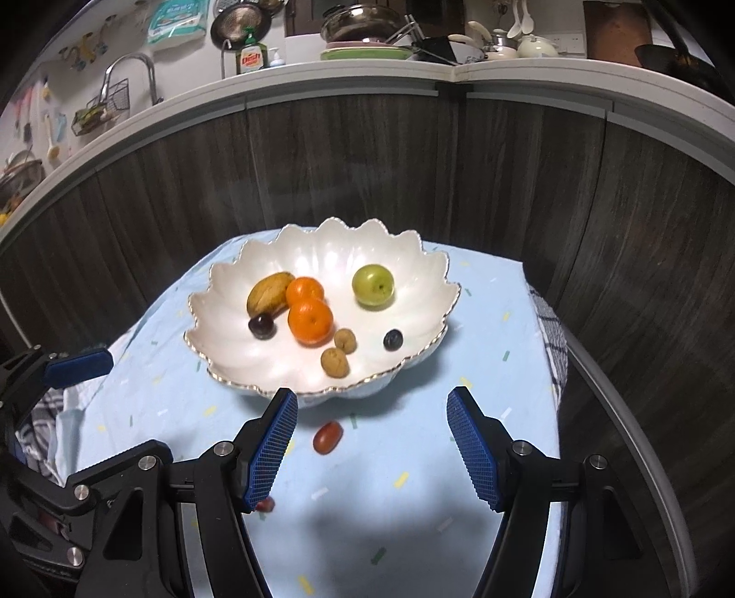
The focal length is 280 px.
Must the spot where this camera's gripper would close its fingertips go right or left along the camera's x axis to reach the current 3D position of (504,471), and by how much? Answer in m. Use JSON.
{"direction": "right", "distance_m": 0.037}

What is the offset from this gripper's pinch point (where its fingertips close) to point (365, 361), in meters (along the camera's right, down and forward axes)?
(-0.007, 0.007, 0.145)

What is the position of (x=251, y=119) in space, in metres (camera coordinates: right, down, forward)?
(-0.233, -0.384, 0.416)

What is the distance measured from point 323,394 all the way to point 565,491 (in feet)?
0.529

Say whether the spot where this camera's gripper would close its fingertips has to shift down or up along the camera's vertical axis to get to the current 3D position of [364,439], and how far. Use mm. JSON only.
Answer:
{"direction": "down", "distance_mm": 64}

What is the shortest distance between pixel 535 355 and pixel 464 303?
11.3 cm

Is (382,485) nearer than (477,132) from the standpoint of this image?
Yes

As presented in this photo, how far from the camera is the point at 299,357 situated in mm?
282

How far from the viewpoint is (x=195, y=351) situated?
8.45 inches

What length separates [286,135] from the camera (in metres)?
0.459

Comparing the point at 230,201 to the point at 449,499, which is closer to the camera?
the point at 449,499

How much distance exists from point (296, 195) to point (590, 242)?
1.793ft

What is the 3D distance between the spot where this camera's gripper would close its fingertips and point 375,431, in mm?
112

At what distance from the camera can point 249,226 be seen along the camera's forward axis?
0.564 meters

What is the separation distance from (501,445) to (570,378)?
398mm

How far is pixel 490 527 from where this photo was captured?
0.151 m

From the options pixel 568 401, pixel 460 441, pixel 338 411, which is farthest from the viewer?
pixel 568 401

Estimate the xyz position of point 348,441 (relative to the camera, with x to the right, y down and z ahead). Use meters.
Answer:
(-0.019, 0.103, 0.218)

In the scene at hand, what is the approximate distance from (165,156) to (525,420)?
730 millimetres

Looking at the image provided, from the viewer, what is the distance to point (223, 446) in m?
0.073

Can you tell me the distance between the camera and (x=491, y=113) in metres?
0.389

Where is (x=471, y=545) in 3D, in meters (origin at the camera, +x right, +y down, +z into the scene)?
(0.071, 0.162, 0.142)

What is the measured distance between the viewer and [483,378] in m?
0.256

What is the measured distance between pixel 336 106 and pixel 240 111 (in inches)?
7.52

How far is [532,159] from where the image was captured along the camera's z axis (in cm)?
34.2

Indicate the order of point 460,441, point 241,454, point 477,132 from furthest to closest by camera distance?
point 477,132 → point 460,441 → point 241,454
